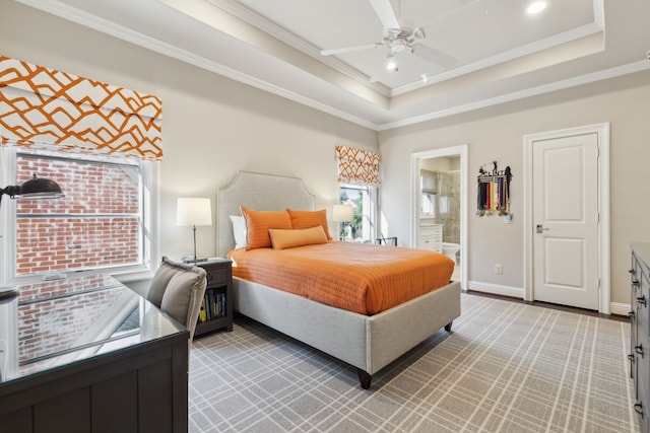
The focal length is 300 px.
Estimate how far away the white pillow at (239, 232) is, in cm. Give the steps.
Edges: (236, 215), (242, 248)
Actual size ≈ 37.5 cm
Apparent size = √((242 − 236)² + (248 − 215)²) = 34 px
Distance from the camera = focal length × actual size / apparent size = 300 × 37.5 / 34 = 330.9 cm
